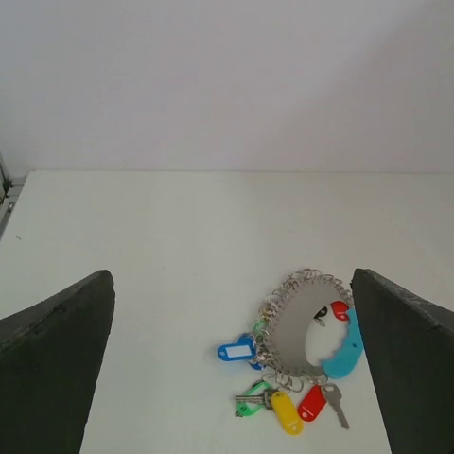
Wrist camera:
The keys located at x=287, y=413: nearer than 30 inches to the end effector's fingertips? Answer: Yes.
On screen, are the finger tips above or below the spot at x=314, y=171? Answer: Below.
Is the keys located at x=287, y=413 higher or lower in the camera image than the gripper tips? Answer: Lower.
